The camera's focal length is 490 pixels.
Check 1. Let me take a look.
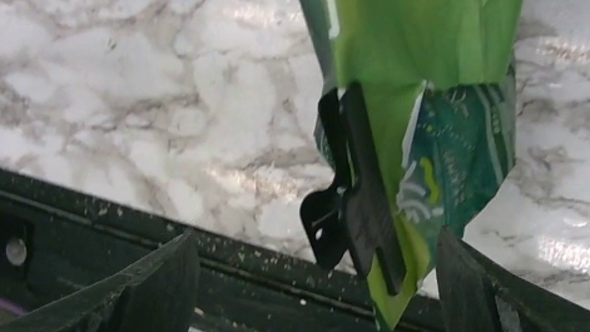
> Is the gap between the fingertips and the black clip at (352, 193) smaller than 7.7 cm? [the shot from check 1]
yes
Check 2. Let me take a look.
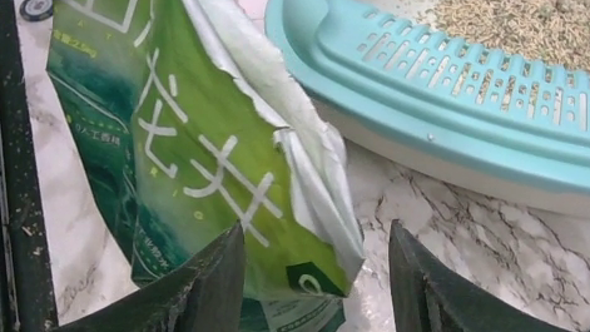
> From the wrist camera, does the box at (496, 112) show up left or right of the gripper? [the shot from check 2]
right
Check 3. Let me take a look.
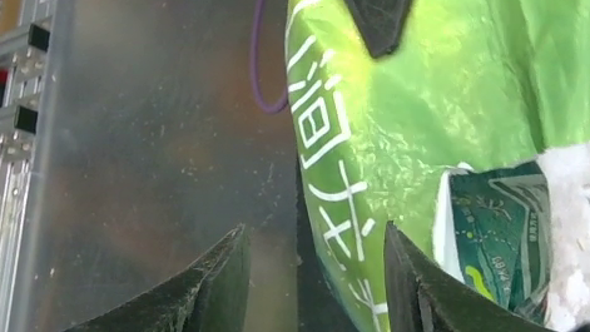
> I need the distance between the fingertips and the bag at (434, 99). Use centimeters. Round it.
about 9 cm
